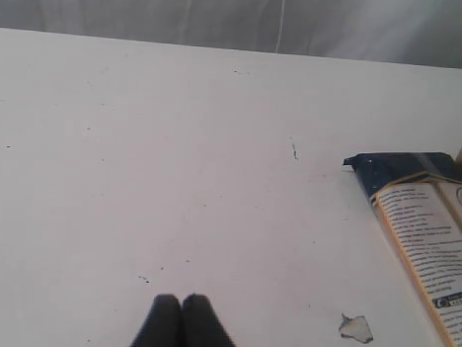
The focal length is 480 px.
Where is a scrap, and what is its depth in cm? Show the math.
Position in the image: (354, 329)
Opposite edges: (339, 327), (370, 330)
Span in pixels = sqrt((370 - 339)^2 + (330 - 327)^2) = 31 px
Physical span ≈ 2.0 cm
Distance from the camera = focal length * physical span / span in pixels = 480 * 2.0 / 31 = 31.0 cm
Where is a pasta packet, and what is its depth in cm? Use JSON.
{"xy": [441, 261], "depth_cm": 33.7}
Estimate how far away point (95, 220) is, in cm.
37.7
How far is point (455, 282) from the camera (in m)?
0.320
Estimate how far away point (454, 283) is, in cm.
32.0
